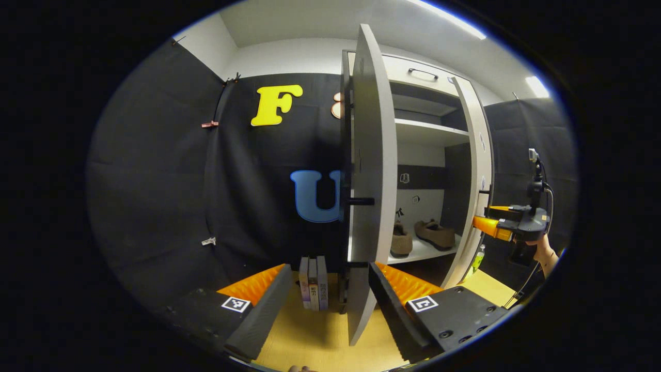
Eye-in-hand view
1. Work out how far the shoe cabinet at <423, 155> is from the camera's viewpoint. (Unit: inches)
The shoe cabinet at <423, 155> sits about 27.4 inches away.
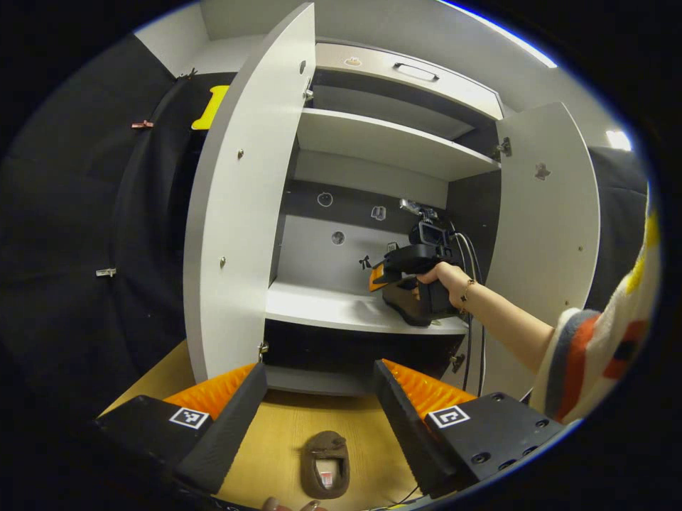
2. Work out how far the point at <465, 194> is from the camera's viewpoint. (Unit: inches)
The point at <465, 194> sits about 23.8 inches away.
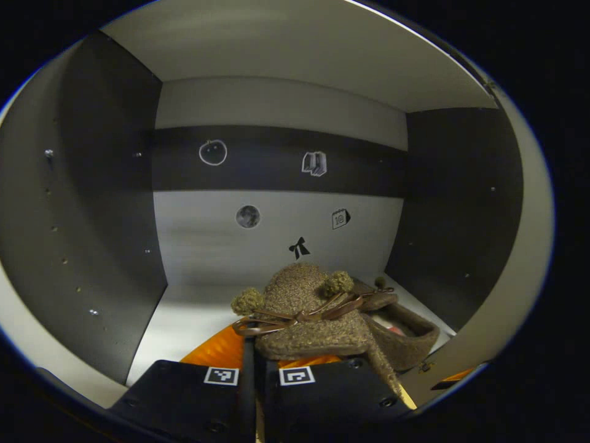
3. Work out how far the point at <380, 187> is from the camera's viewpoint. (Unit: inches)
The point at <380, 187> sits about 15.0 inches away.
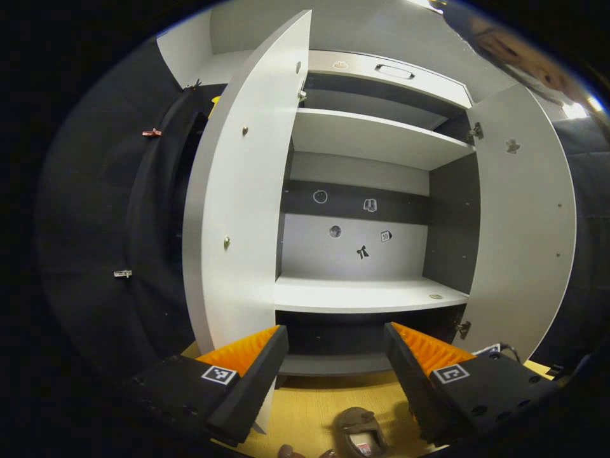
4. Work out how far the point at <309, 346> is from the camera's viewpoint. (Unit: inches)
The point at <309, 346> sits about 18.7 inches away.
